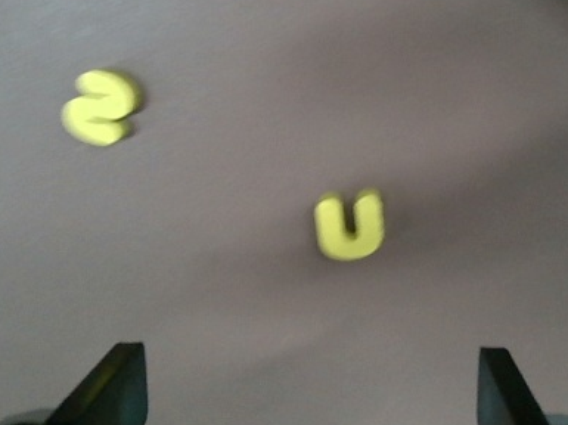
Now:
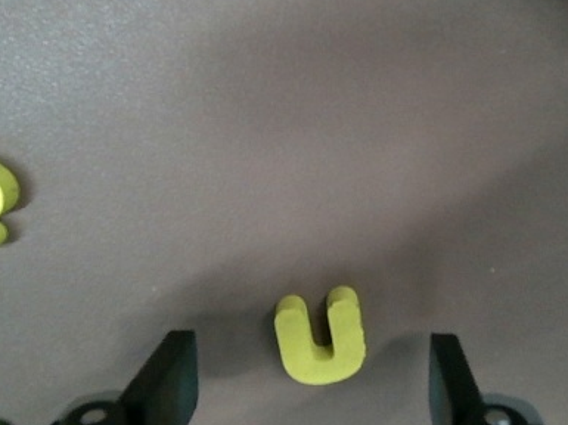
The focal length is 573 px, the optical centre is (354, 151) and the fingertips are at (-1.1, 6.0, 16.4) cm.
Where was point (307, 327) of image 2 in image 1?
[340, 216]
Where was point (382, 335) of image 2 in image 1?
[398, 228]
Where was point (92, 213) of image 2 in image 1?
[190, 120]
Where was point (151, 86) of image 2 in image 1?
[239, 30]
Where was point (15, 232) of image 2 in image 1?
[134, 129]
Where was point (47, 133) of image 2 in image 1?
[162, 57]
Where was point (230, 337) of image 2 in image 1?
[280, 219]
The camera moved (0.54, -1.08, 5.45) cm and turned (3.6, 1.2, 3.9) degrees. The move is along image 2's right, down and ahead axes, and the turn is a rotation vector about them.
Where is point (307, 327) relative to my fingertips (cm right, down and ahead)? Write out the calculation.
In image 1: (340, 216)
Lens distortion: small
Corrected for the turn = (340, 216) rotated by (-3.6, -1.2, -3.9) degrees = (334, 254)
Shift in y = 254 - 327 = -73 px
Pixels from centre = 254 - 151 = 103 px
Depth = (focal length * move down - pixels from centre * move ahead) / shift = (573 * (-1.08) - 103 * 5.45) / (-73) = (-618.84 - 561.35) / (-73) = -1180.19 / (-73) = 16.2 cm
Right of the camera = (x - centre x) * depth / focal length = (307 - 354) * 16.2 / 573 = -1.3 cm
Down from the camera = (y - centre y) * depth / focal length = (327 - 151) * 16.2 / 573 = 5.0 cm
Offset = (right, down, depth) - fingertips = (-1.3, 5.0, 16.2) - (-1.1, 6.0, 16.4) = (-0.2, -1.0, -0.2) cm
Between the fingers? yes
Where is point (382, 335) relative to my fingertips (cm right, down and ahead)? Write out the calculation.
In image 1: (398, 228)
Lens distortion: small
Corrected for the turn = (398, 228) rotated by (-3.6, -1.2, -3.9) degrees = (393, 262)
Shift in y = 262 - 335 = -73 px
Pixels from centre = 262 - 151 = 111 px
Depth = (focal length * move down - pixels from centre * move ahead) / shift = (573 * (-1.08) - 111 * 5.45) / (-73) = (-618.84 - 604.95) / (-73) = -1223.79 / (-73) = 16.8 cm
Right of the camera = (x - centre x) * depth / focal length = (382 - 354) * 16.8 / 573 = 0.8 cm
Down from the camera = (y - centre y) * depth / focal length = (335 - 151) * 16.8 / 573 = 5.4 cm
Offset = (right, down, depth) - fingertips = (0.8, 5.4, 16.8) - (-1.1, 6.0, 16.4) = (1.9, -0.6, 0.4) cm
Between the fingers? yes
